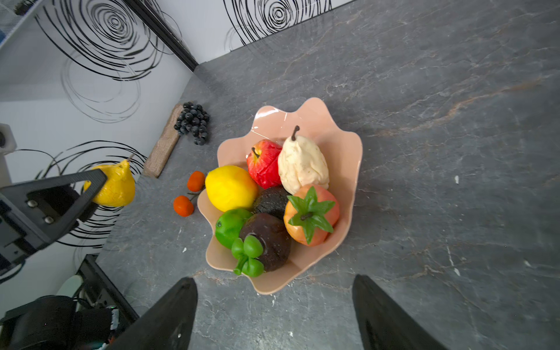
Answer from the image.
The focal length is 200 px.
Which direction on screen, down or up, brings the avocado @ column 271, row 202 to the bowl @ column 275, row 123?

Up

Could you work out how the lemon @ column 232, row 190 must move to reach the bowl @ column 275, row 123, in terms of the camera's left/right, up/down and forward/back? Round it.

2 in to the right, then 4 in up, then 2 in forward

